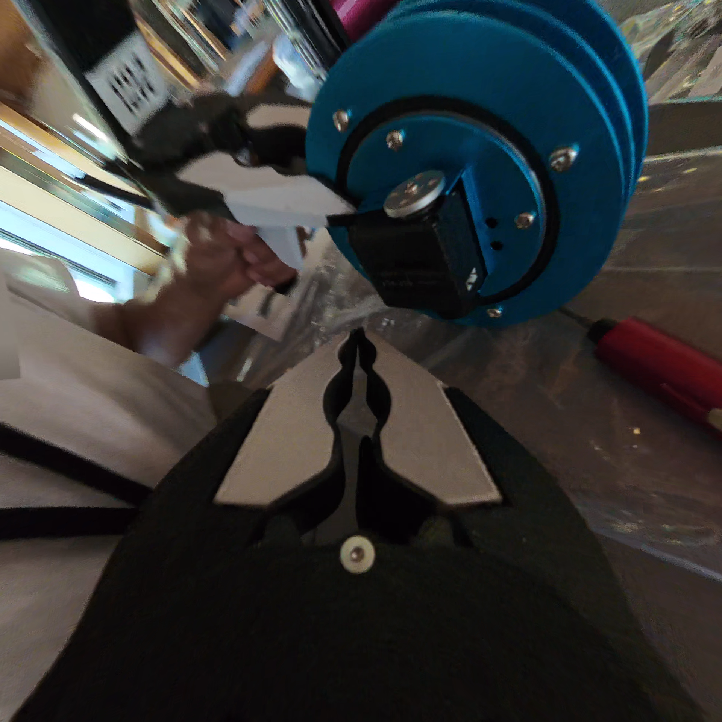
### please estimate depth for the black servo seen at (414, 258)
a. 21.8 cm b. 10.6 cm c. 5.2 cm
b

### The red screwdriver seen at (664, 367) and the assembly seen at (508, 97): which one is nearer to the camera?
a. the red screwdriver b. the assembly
b

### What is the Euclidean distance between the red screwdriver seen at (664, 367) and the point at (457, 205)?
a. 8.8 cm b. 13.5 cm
a

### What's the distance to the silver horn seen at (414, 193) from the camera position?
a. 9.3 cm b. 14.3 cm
a

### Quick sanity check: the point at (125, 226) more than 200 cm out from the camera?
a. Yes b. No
a

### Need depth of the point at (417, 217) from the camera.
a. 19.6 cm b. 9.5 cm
b

